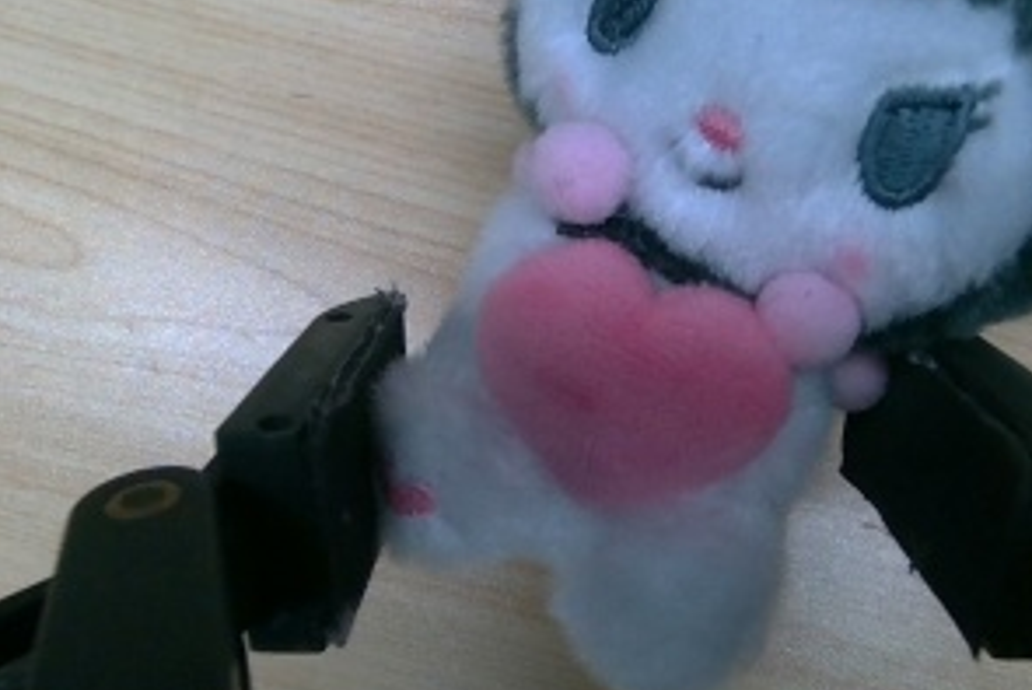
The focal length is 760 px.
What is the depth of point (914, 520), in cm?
8.2
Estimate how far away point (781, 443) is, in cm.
7.4
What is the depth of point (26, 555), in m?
0.133
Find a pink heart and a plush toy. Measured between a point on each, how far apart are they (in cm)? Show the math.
Pink heart: pixel (634, 376), depth ≈ 7.4 cm
Plush toy: pixel (862, 96), depth ≈ 7.0 cm
Gap in the image plane ≈ 3.3 cm
Depth gap = 7.4 - 7.0 = 0.4 cm
Distance = √(gap in the image plane² + depth gap²) = √(3.3² + 0.4²) = 3.3 cm
